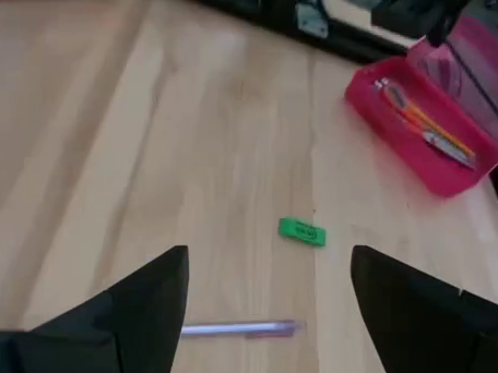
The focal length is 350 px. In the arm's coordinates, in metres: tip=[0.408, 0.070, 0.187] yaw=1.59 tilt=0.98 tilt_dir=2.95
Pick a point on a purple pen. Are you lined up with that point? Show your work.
Purple pen: at (273, 327)
Spot straight below the gripper: (174, 360)
Offset right in the image ≈ 0.081 m
Offset up in the image ≈ 0.028 m
Image right, in the arm's axes = (cos(yaw), sin(yaw)) = (cos(1.59), sin(1.59)) = (-0.019, 1.000)
Image up, in the arm's axes = (-sin(yaw), cos(yaw)) = (-1.000, -0.019)
Move = offset right · image right + offset up · image up = 0.081 · (-0.019, 1.000) + 0.028 · (-1.000, -0.019) = (-0.030, 0.080) m
Goal = tip + move = (0.408, 0.070) + (-0.030, 0.080) = (0.378, 0.150) m
Distance to move = √((-0.030)² + 0.080²) = 0.085 m
Lined up (within 0.02 m)? 0.085 ≥ 0.02, so no
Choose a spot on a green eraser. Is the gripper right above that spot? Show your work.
Green eraser: at (295, 229)
Spot straight below the gripper: (174, 360)
Offset right in the image ≈ 0.108 m
Offset up in the image ≈ 0.125 m
Image right, in the arm's axes = (cos(yaw), sin(yaw)) = (cos(1.59), sin(1.59)) = (-0.019, 1.000)
Image up, in the arm's axes = (-sin(yaw), cos(yaw)) = (-1.000, -0.019)
Move = offset right · image right + offset up · image up = 0.108 · (-0.019, 1.000) + 0.125 · (-1.000, -0.019) = (-0.127, 0.106) m
Goal = tip + move = (0.408, 0.070) + (-0.127, 0.106) = (0.281, 0.176) m
Distance to move = √((-0.127)² + 0.106²) = 0.165 m
Lined up (within 0.02 m)? 0.165 ≥ 0.02, so no
